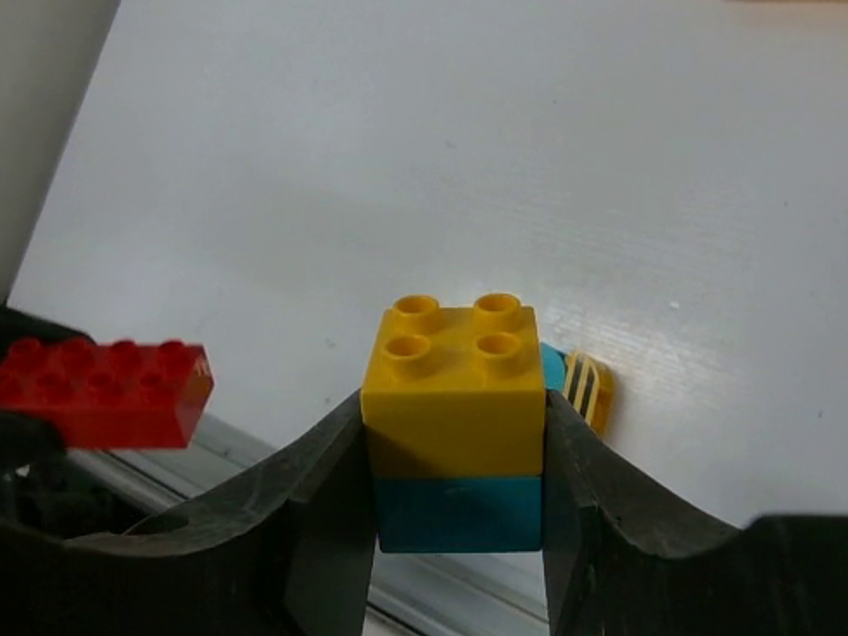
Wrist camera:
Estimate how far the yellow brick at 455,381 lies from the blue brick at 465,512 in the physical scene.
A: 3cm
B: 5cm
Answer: A
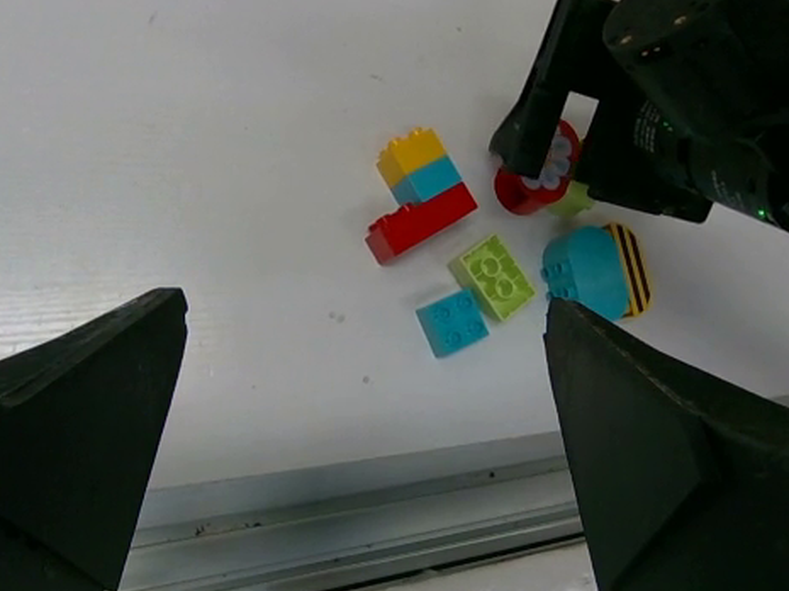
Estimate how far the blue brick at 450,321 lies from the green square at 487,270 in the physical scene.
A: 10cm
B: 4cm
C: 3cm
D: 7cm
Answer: B
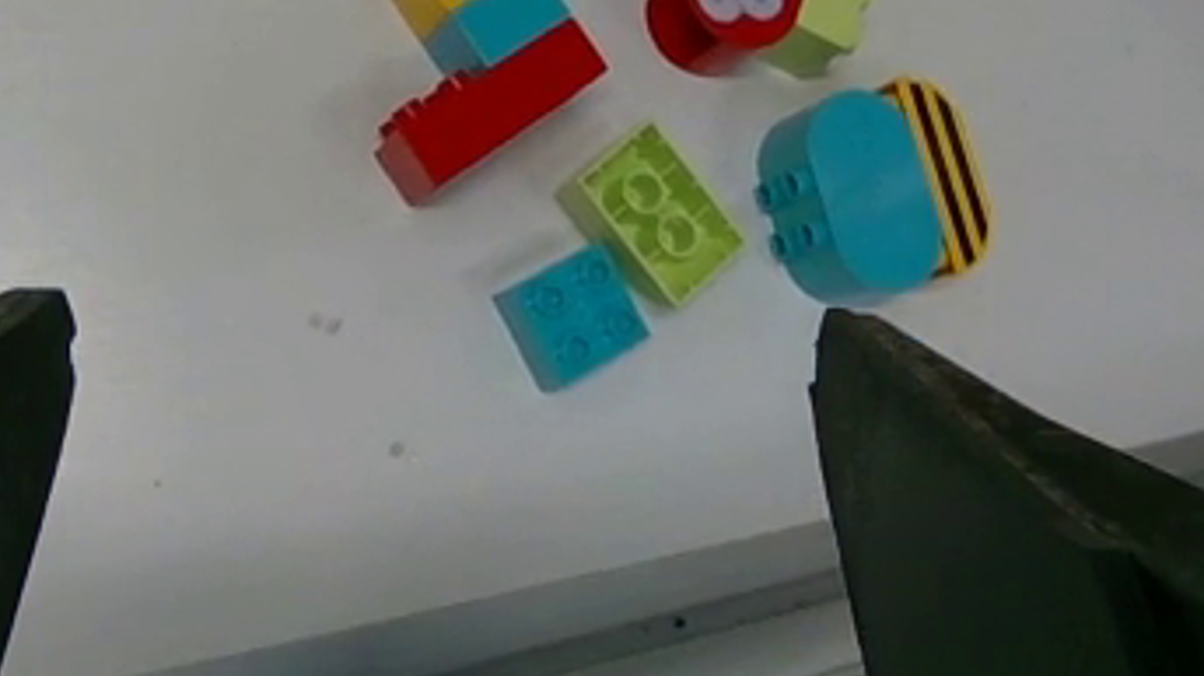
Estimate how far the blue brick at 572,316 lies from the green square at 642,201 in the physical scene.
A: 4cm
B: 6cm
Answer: A
